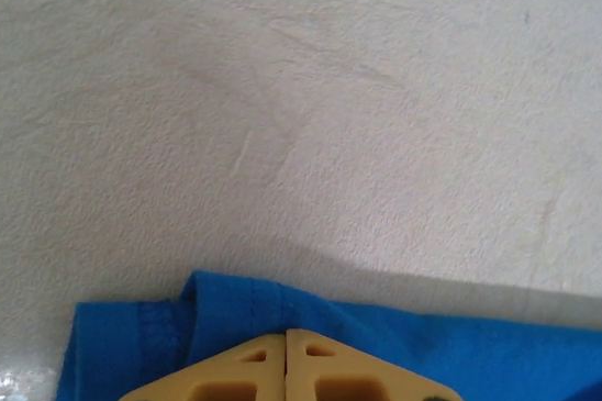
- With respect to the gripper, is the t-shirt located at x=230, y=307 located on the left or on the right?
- Left.
